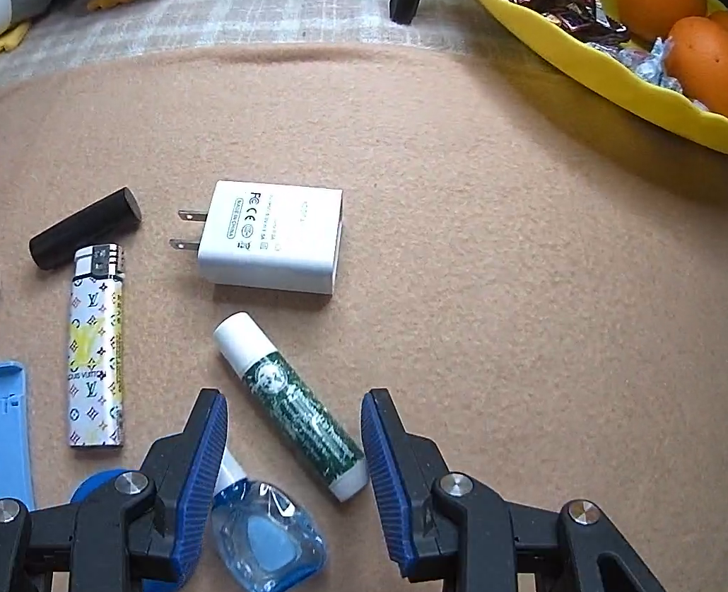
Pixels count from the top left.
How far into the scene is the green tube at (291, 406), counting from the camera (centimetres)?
Around 13.2 centimetres
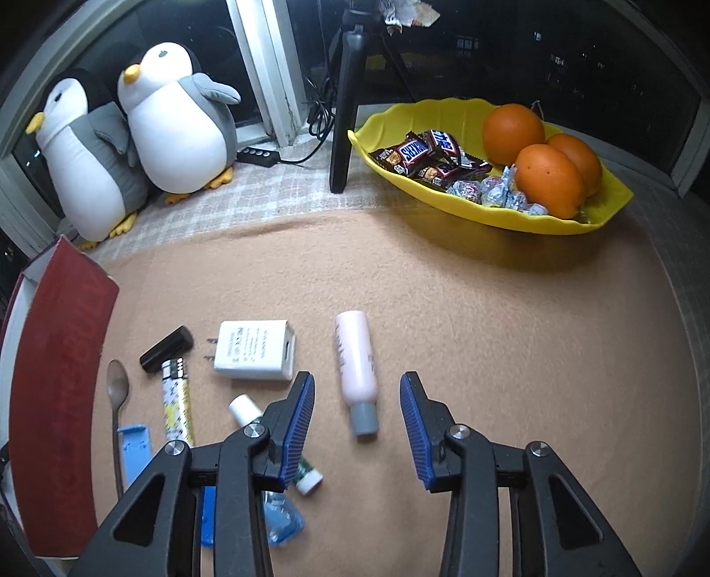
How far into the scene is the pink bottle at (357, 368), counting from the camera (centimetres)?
Around 15.0 centimetres
